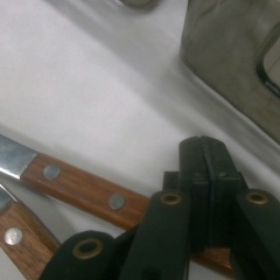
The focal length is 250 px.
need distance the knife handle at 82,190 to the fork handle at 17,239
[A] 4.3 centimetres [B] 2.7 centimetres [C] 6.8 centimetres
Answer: B
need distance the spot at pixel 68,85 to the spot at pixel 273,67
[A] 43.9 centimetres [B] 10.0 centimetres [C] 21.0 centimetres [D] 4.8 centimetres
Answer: B
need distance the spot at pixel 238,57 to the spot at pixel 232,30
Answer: 1.1 centimetres
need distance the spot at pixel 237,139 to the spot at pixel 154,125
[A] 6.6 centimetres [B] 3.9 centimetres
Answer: B
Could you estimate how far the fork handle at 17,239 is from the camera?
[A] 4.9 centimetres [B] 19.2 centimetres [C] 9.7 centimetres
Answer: C
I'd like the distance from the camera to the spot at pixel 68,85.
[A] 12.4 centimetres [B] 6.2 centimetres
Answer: A
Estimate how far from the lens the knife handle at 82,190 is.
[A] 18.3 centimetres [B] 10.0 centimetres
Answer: B
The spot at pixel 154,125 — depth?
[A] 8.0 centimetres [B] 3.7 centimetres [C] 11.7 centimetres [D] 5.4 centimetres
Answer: C
